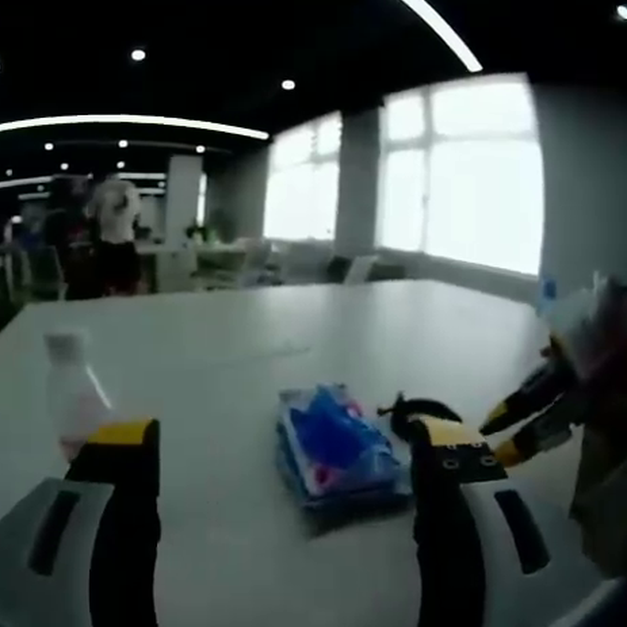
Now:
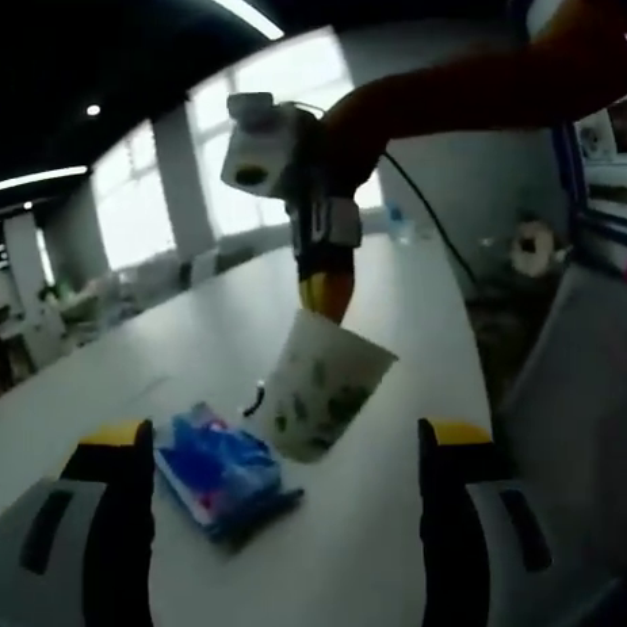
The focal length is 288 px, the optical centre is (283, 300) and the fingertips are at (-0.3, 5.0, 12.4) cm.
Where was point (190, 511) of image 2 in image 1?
[301, 476]
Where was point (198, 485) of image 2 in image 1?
[319, 456]
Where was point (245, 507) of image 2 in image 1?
[359, 491]
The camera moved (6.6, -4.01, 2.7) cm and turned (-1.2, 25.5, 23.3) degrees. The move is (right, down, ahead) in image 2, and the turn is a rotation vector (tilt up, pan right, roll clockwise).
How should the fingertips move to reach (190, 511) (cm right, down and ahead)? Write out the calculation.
Same point in image 1: (301, 476)
Lens distortion: too large to triangulate
Estimated depth ~ 21.3 cm
Right of the camera ~ -9.1 cm
Down from the camera ~ 20.4 cm
From the fingertips = (right, down, depth) - fingertips = (-9.1, 20.4, 21.3) - (-0.3, 5.0, 12.4) = (-8.8, 15.4, 8.9) cm
Would the fingertips close on that exact spot? no
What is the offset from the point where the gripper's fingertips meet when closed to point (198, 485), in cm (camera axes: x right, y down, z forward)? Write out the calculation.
Same point in image 1: (319, 456)
Lens distortion: too large to triangulate
Estimated depth ~ 23.6 cm
Right of the camera ~ -8.6 cm
Down from the camera ~ 18.5 cm
From the fingertips = (right, down, depth) - fingertips = (-8.6, 18.5, 23.6) - (-0.3, 5.0, 12.4) = (-8.3, 13.5, 11.2) cm
Would the fingertips close on that exact spot? no
